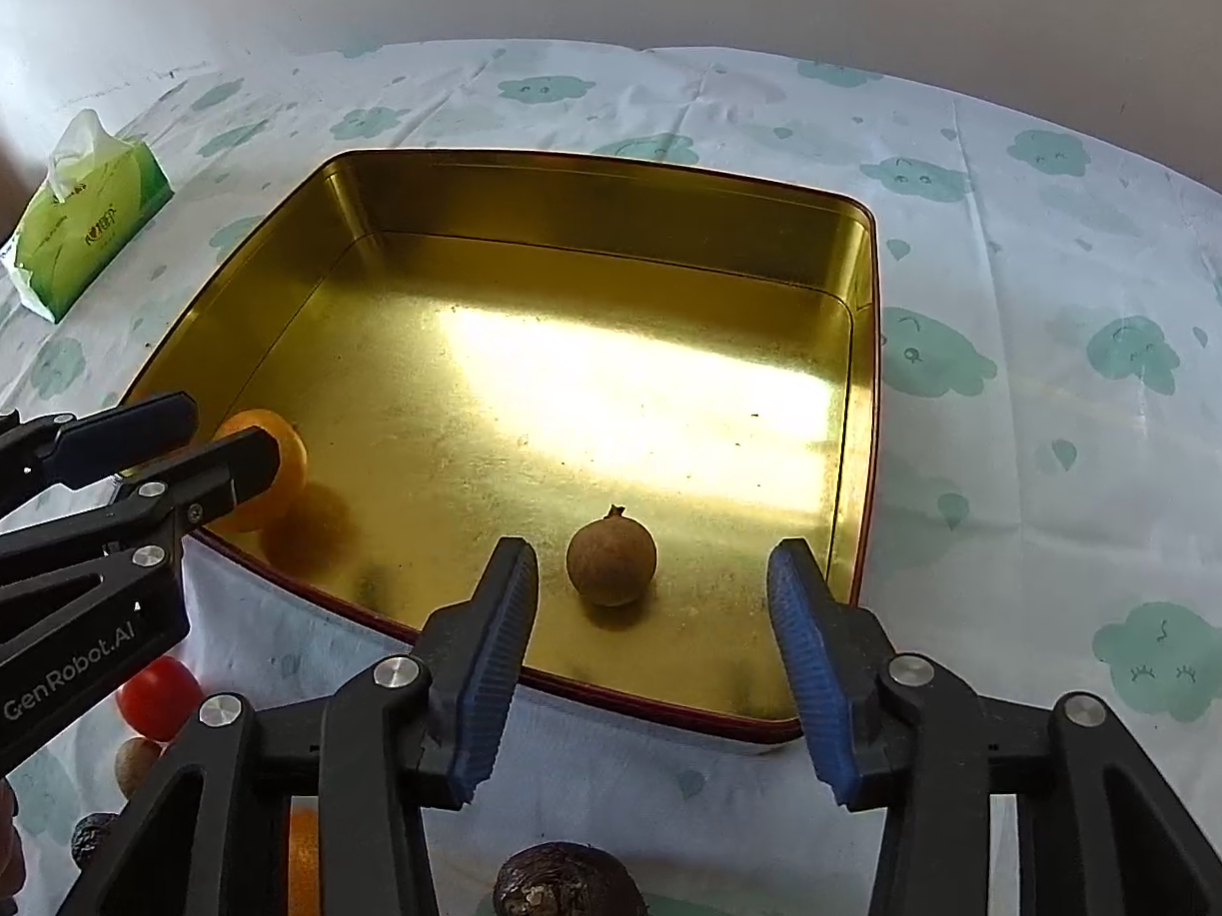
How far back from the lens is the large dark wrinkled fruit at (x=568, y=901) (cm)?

10.3

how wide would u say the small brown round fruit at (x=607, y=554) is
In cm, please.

2.5

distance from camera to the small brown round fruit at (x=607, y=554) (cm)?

16.1

